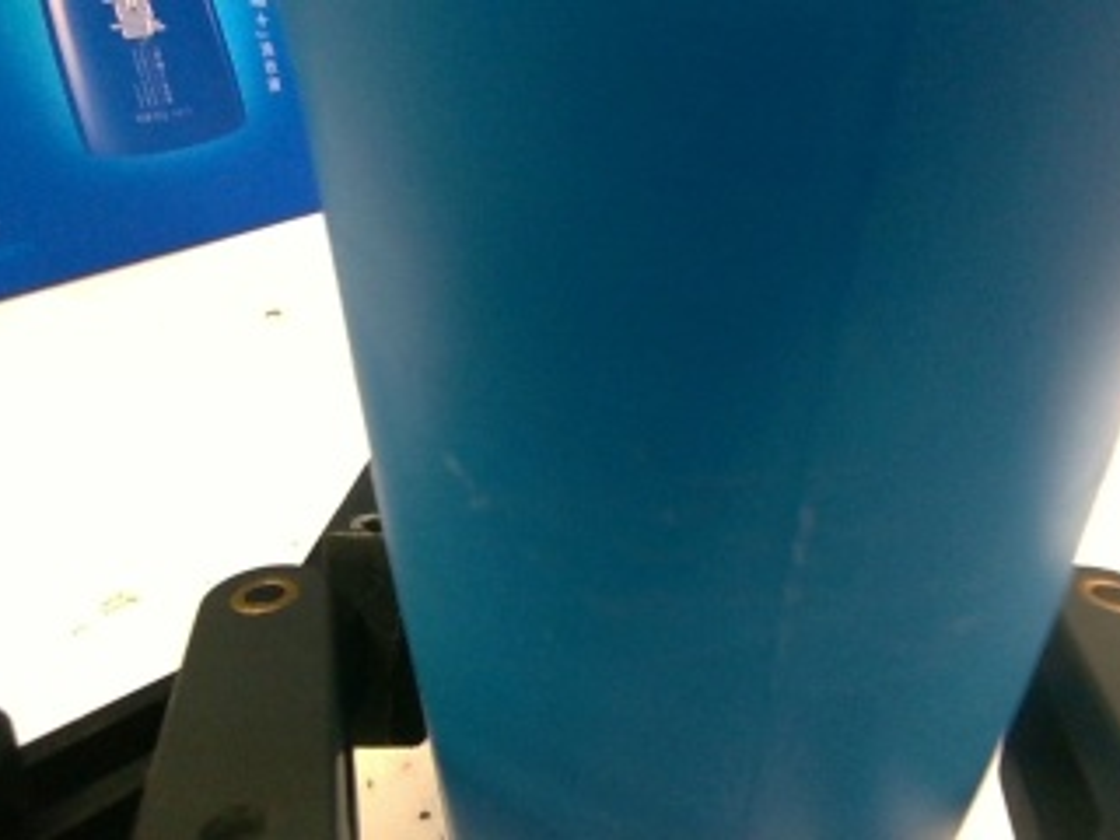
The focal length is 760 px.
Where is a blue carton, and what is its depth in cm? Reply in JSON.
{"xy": [68, 138], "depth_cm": 29.9}
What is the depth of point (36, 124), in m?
0.291
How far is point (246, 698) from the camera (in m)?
0.062
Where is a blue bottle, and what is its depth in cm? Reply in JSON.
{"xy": [141, 47], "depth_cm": 30.2}
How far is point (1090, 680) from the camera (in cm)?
6.3
